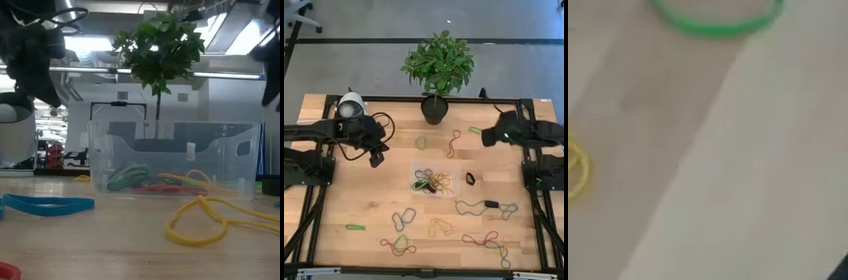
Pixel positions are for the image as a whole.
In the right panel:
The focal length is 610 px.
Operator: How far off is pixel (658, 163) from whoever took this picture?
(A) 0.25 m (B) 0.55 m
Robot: (A)
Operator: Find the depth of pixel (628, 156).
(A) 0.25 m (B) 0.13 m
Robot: (A)
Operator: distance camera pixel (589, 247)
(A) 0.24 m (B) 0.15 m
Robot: (A)
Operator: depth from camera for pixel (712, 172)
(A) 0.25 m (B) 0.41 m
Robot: (A)
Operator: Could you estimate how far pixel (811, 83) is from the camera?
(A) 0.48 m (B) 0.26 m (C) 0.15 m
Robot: (B)
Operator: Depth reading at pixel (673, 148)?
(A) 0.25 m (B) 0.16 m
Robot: (A)
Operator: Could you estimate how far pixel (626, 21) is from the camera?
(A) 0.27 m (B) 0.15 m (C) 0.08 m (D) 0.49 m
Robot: (A)
